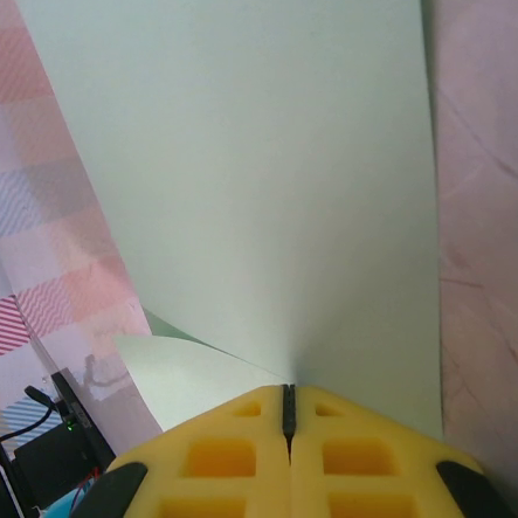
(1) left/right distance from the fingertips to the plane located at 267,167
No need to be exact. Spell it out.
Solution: left by four millimetres
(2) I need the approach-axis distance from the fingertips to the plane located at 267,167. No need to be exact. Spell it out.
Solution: six millimetres
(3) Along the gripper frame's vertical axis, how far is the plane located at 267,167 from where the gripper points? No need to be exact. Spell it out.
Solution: up by forty-nine millimetres
